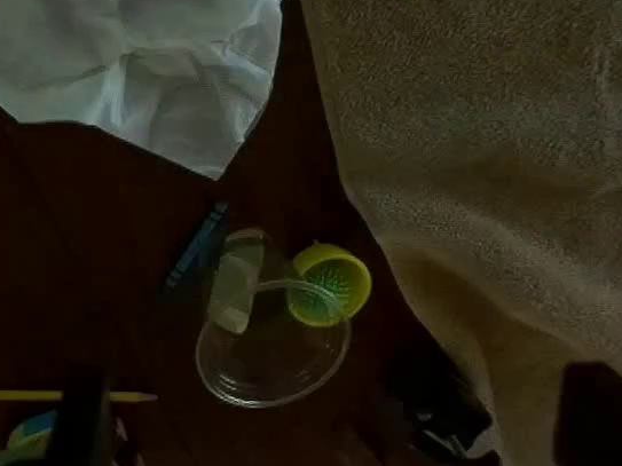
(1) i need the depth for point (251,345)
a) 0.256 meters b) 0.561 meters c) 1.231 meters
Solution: b) 0.561 meters
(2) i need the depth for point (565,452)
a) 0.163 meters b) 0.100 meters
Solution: a) 0.163 meters
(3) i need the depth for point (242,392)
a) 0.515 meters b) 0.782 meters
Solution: a) 0.515 meters
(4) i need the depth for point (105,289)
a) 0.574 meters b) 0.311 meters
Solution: a) 0.574 meters
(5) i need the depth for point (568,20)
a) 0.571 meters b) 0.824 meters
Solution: a) 0.571 meters
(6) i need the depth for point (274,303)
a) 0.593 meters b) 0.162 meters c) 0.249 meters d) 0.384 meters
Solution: a) 0.593 meters
